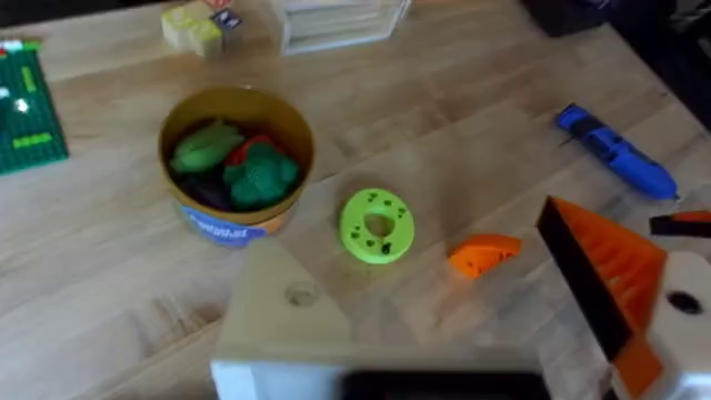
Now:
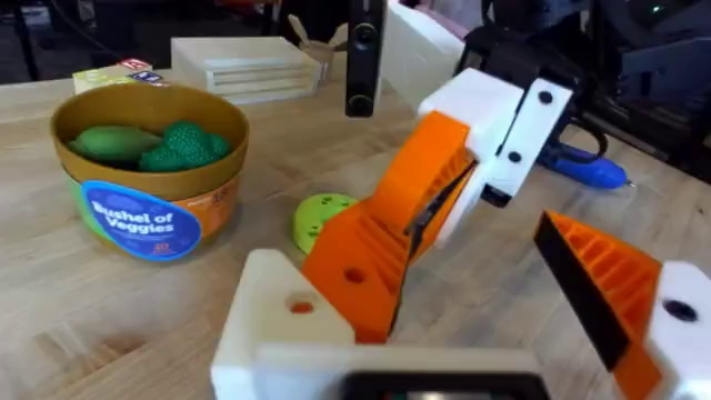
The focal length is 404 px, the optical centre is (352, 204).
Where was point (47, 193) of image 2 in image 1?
[146, 162]
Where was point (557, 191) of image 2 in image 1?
[597, 192]
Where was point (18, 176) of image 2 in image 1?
[123, 140]
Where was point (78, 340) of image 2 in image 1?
[179, 307]
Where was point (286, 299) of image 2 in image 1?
on the gripper
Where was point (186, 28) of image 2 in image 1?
out of view
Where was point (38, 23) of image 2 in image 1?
out of view
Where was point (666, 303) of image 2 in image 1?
on the gripper
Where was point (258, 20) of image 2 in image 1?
out of view
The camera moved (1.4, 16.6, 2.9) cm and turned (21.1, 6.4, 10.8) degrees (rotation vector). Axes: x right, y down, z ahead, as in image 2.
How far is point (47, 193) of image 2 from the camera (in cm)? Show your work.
Same point in image 1: (146, 162)
Lens distortion: small
Without the rotation = (146, 162) rotated by (-21.1, -6.4, -10.8) degrees = (83, 365)
Disparity in y = 365 - 193 = 172 px
Pixels from centre = 365 - 204 = 161 px
Depth = (focal length * move down - pixels from centre * move ahead) / disparity = (404 * 16.6 - 161 * 2.9) / 172 = (6706.4 - 466.9) / 172 = 6239.5 / 172 = 36.3 cm
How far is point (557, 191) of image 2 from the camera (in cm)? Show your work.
Same point in image 1: (597, 192)
Lens distortion: small
Without the rotation = (597, 192) rotated by (-21.1, -6.4, -10.8) degrees = (554, 299)
Disparity in y = 299 - 191 = 108 px
Pixels from centre = 299 - 204 = 95 px
Depth = (focal length * move down - pixels from centre * move ahead) / disparity = (404 * 16.6 - 95 * 2.9) / 108 = (6706.4 - 275.5) / 108 = 6430.9 / 108 = 59.5 cm
